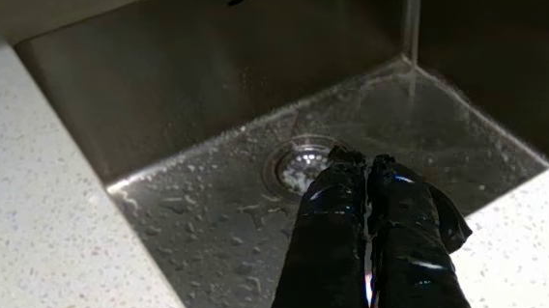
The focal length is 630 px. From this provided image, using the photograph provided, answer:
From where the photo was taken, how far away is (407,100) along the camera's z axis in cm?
82.3

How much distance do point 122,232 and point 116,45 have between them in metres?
0.292

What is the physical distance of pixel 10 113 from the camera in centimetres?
49.7

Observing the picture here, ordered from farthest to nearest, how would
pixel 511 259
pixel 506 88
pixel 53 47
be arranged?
pixel 506 88
pixel 53 47
pixel 511 259

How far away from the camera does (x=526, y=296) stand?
0.353 m

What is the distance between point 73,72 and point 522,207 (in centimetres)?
43.3

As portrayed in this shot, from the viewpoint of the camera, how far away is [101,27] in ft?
2.053

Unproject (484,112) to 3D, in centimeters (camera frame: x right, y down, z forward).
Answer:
(26.3, -5.1, 79.4)

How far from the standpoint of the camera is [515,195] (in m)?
0.412

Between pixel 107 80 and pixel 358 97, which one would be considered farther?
pixel 358 97

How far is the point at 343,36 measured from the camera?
0.807 m

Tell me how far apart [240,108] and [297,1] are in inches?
5.52

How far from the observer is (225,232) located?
0.672 meters

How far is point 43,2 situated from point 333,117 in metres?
0.356

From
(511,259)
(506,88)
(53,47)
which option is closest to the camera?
(511,259)

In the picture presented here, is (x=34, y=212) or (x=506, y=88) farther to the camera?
(x=506, y=88)

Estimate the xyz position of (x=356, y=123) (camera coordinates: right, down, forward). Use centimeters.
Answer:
(10.2, -3.7, 79.7)

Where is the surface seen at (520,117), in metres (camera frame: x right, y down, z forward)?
(0.293, -0.043, 0.752)

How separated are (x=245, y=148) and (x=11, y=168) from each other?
1.143 feet

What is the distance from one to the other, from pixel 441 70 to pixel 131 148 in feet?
1.345

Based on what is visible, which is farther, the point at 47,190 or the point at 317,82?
the point at 317,82

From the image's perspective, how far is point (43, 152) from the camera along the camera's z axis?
18.22 inches

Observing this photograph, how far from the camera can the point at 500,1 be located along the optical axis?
0.723m
